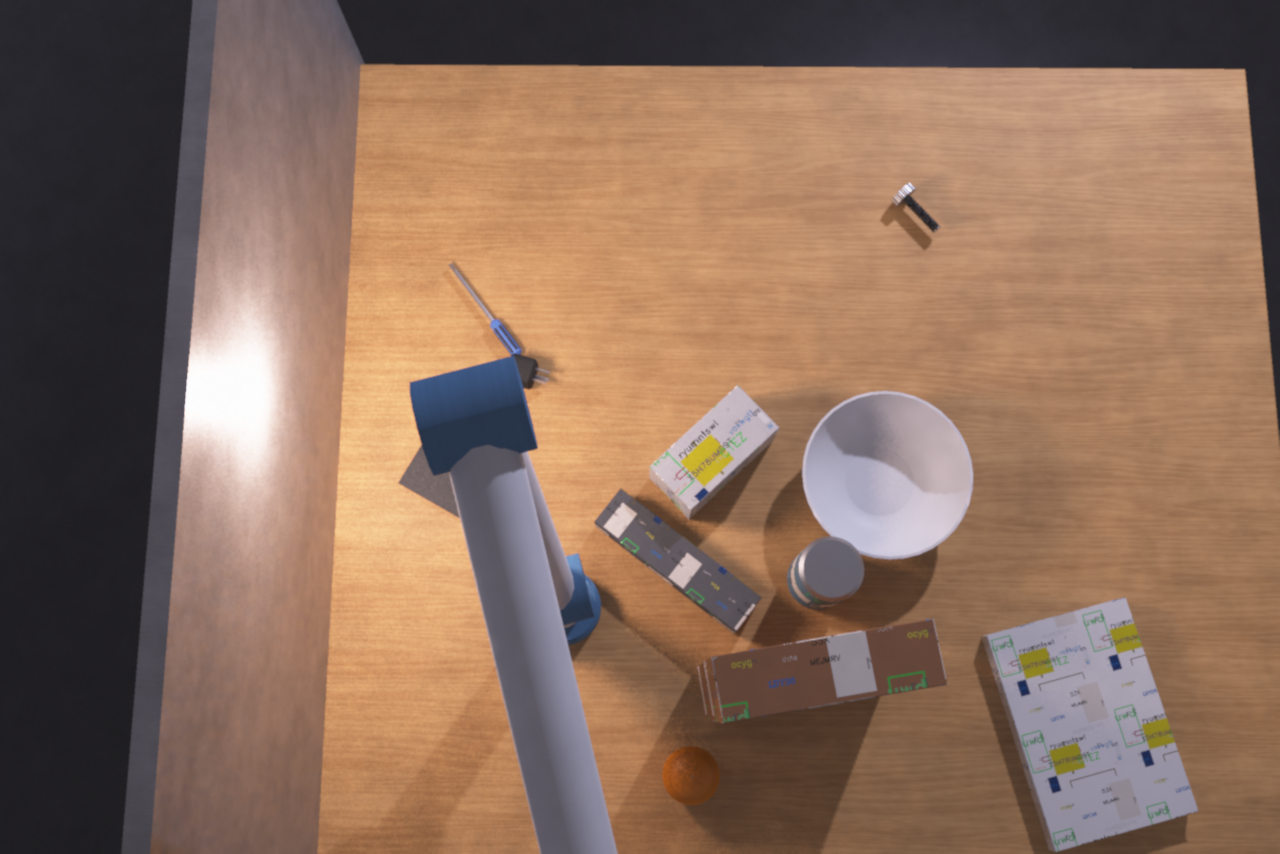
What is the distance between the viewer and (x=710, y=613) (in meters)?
1.422

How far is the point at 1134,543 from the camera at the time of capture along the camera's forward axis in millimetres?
1463

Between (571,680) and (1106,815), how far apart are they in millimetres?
787

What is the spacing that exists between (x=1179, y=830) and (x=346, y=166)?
116.0 centimetres

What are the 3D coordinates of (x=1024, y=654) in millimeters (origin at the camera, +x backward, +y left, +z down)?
(-1418, -410, 242)

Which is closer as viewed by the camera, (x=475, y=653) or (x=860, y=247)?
(x=475, y=653)

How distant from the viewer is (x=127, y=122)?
255.0cm

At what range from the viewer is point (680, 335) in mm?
1514

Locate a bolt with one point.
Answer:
(914, 206)

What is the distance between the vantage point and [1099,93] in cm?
157.2

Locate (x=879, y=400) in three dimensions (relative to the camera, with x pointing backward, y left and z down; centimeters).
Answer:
(-145.3, -26.2, -2.9)

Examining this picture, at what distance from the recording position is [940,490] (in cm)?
145.8

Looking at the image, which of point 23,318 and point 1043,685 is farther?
point 23,318

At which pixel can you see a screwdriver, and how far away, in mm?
(494, 323), 1504 mm

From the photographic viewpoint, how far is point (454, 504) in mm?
1472

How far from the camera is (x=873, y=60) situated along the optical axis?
8.432ft

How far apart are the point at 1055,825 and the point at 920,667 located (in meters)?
0.381

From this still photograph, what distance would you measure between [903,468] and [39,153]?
6.148 feet

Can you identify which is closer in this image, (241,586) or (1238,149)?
(241,586)
